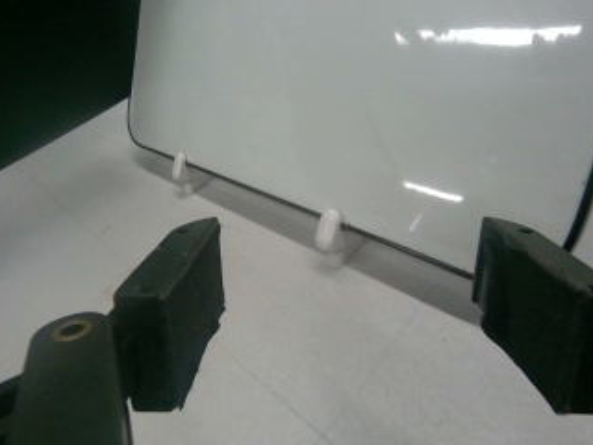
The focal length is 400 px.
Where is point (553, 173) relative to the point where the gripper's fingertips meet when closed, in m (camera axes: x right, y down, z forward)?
(0.086, -0.025, 0.039)

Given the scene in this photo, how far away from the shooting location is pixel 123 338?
0.237 ft

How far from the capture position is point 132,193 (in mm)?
380

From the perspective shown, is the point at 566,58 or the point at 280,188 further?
the point at 280,188

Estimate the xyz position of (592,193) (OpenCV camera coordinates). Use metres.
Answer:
(0.108, -0.011, 0.143)

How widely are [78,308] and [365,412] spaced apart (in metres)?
0.214

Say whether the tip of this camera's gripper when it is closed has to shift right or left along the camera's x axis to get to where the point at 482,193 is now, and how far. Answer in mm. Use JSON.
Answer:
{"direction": "right", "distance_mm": 67}

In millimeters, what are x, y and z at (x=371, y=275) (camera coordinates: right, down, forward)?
(43, 30, 227)

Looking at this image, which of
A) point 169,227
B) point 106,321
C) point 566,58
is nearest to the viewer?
point 106,321

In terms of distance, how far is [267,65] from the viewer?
0.262 metres

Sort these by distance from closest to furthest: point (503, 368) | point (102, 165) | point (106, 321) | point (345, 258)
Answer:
point (106, 321)
point (503, 368)
point (345, 258)
point (102, 165)

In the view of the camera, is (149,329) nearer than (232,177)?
Yes

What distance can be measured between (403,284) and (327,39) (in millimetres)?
143

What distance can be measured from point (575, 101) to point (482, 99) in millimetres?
35

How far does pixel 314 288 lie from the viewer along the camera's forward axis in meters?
0.233

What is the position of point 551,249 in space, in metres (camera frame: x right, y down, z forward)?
(0.053, 0.006, 0.081)

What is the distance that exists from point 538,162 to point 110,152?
0.441 metres

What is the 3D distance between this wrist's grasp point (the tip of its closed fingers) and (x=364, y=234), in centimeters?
10.6

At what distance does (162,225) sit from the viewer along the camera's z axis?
328 mm

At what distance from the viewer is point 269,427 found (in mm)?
183

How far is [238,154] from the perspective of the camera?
285 millimetres

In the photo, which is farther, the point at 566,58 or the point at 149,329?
the point at 566,58

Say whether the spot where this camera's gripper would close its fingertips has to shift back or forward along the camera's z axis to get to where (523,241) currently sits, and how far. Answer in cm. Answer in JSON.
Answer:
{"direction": "back", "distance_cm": 2.8}

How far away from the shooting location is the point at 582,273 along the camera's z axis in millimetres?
71

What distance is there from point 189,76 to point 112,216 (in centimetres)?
14.0

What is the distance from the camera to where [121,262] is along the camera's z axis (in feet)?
1.013
